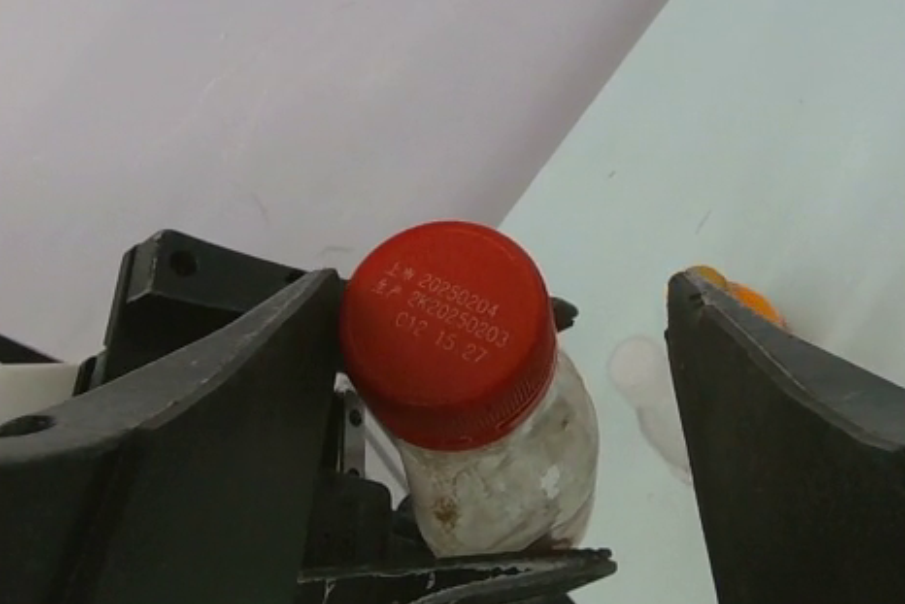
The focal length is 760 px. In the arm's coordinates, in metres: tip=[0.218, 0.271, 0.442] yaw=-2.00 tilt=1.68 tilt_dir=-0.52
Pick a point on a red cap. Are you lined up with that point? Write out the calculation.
Red cap: pixel (445, 319)
Where the gripper would land if it went straight down: (501, 288)
Error right in the picture ≈ -0.004 m
Error up in the picture ≈ -0.014 m
Picture right, in the arm's axes = (cos(yaw), sin(yaw)) = (cos(-2.00), sin(-2.00)) = (-0.416, -0.909)
Picture up, in the arm's axes = (-sin(yaw), cos(yaw)) = (0.909, -0.416)
Move = error right × picture right + error up × picture up = -0.004 × (-0.416, -0.909) + (-0.014) × (0.909, -0.416) = (-0.011, 0.009) m
New position = tip + move = (0.218, 0.271) + (-0.011, 0.009) = (0.207, 0.280) m
Length of the move = √((-0.011)² + 0.009²) = 0.014 m
Lined up (within 0.02 m)? 0.014 < 0.02, so yes
